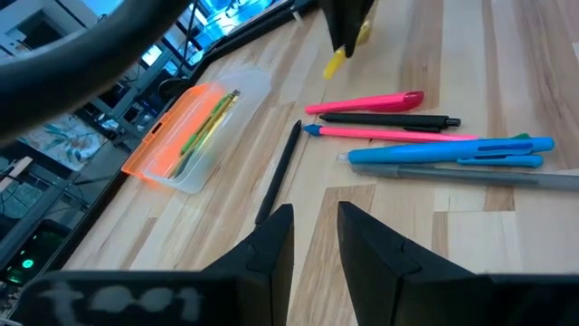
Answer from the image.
How far is the pens located at (434, 148) from me, looking through this camera? Answer: Somewhere near 0.207 metres.
How far from the camera would you say the spot at pixel (502, 43) is? Answer: Roughly 0.247 metres from the viewpoint.
Give me the depth of the spot at pixel (510, 52). Answer: Maybe 0.236 metres.
What's the camera's distance to the spot at pixel (343, 119)? Answer: Somewhere near 0.297 metres.
I'd like the distance from the camera to the spot at pixel (537, 119). Answer: 0.189 metres from the camera.
From where this photo was taken, how far away is the spot at pixel (252, 182)? Answer: The depth is 0.330 metres.
